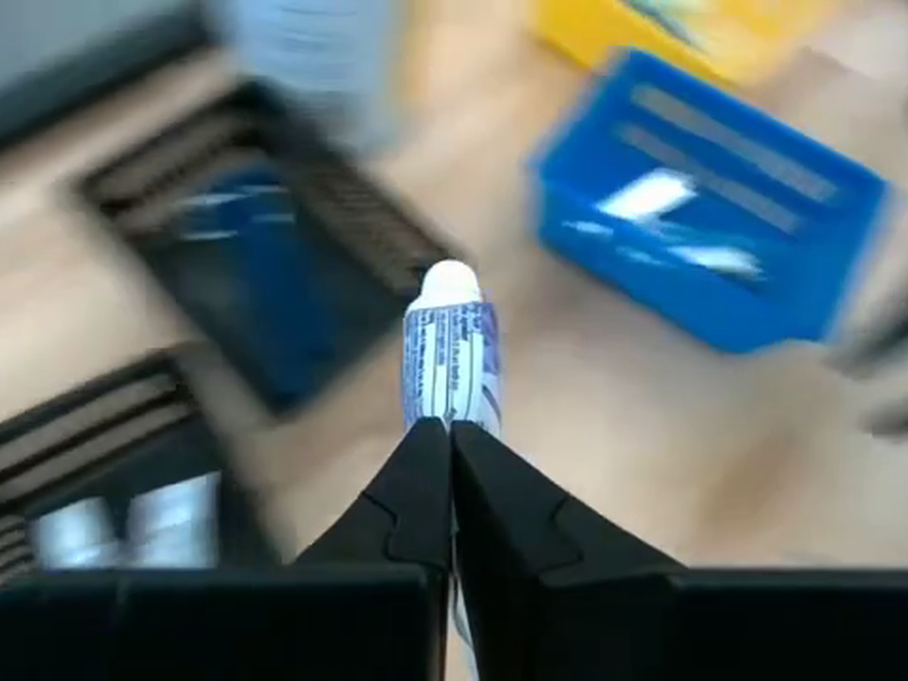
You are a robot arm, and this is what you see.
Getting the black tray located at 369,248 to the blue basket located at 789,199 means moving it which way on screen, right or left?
right
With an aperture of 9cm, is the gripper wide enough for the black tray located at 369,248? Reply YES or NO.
NO
